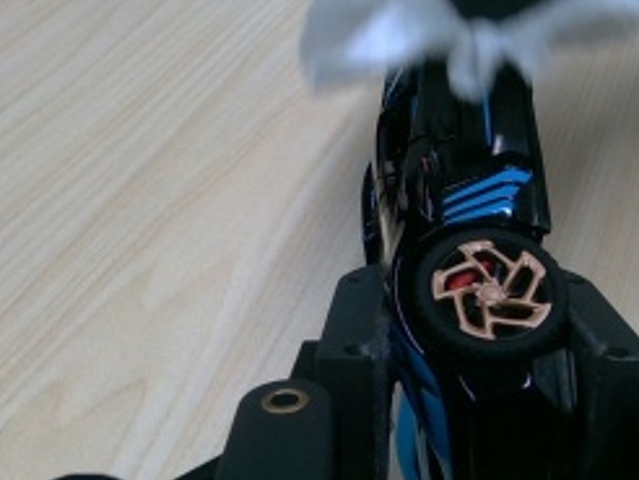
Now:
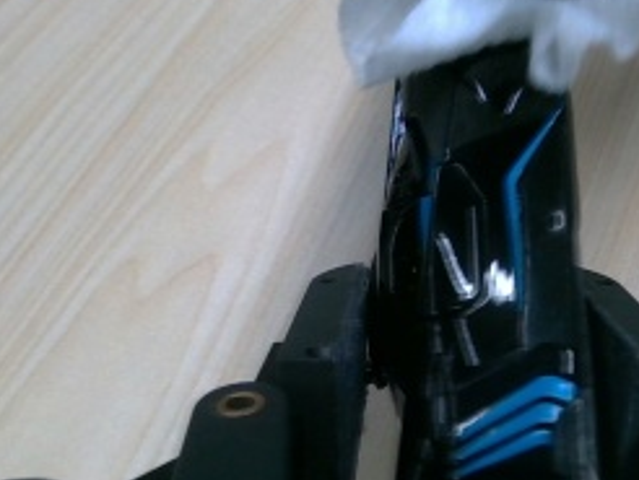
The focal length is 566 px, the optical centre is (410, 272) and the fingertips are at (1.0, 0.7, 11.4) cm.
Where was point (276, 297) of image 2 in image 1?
[206, 424]
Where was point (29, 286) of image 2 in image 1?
out of view
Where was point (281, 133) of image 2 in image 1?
[228, 254]
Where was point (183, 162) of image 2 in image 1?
[125, 283]
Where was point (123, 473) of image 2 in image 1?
out of view
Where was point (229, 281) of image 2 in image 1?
[158, 407]
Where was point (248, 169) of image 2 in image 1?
[190, 290]
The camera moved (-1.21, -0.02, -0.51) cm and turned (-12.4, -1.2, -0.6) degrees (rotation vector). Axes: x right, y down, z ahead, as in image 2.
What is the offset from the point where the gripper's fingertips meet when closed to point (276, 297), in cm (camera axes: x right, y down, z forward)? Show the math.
Same point in image 1: (206, 424)
Lens distortion: small
Without the rotation = (206, 424) rotated by (12.4, 1.2, 0.6) degrees = (225, 295)
Parallax in x = 225 − 276 = -51 px
Pixels from centre = 225 − 410 = -185 px
Depth = (focal length × move right − pixels from centre × move ahead) ÷ parallax = (566 × (-1.21) − (-185) × (-0.51)) ÷ (-51) = (-684.86 − 94.35) ÷ (-51) = -779.21 ÷ (-51) = 15.3 cm
Right of the camera = (x − centre x) × depth ÷ focal length = (276 − 410) × 15.3 ÷ 566 = -3.6 cm
Down from the camera = (y − centre y) × depth ÷ focal length = (297 − 272) × 15.3 ÷ 566 = 0.7 cm
Offset = (right, down, depth) − fingertips = (-3.6, 0.7, 15.3) − (1.0, 0.7, 11.4) = (-4.6, 0.0, 3.9) cm
Between the fingers? no
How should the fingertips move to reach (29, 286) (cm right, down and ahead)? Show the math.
Same point in image 1: out of view, so can't triangulate
Estimated depth ≈ 15.9 cm
Right of the camera = (x − centre x) × depth ÷ focal length = (29 − 410) × 15.9 ÷ 566 = -10.7 cm
Down from the camera = (y − centre y) × depth ÷ focal length = (286 − 272) × 15.9 ÷ 566 = 0.4 cm
Offset = (right, down, depth) − fingertips = (-10.7, 0.4, 15.9) − (1.0, 0.7, 11.4) = (-11.7, -0.3, 4.5) cm
Between the fingers? no
